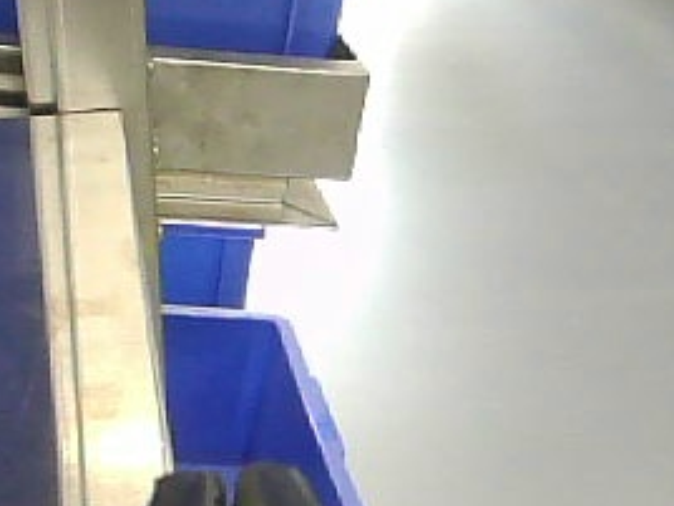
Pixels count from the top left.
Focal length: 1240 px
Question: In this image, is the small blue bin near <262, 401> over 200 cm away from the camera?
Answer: no

